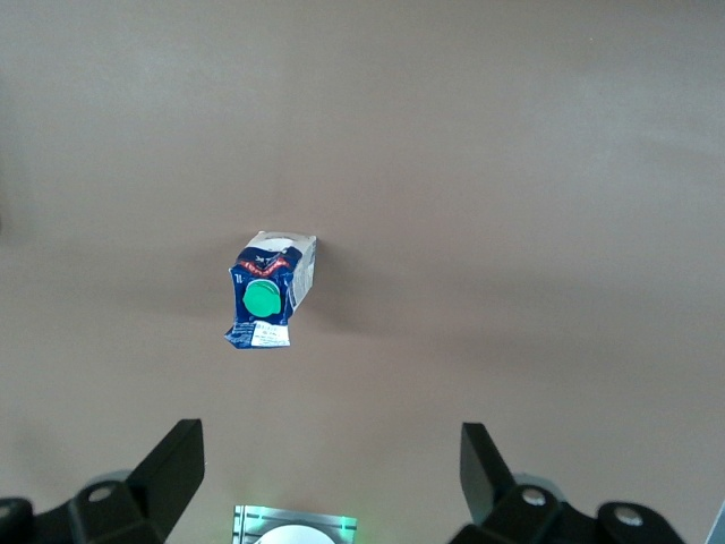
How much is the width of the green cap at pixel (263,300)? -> 3.5 centimeters
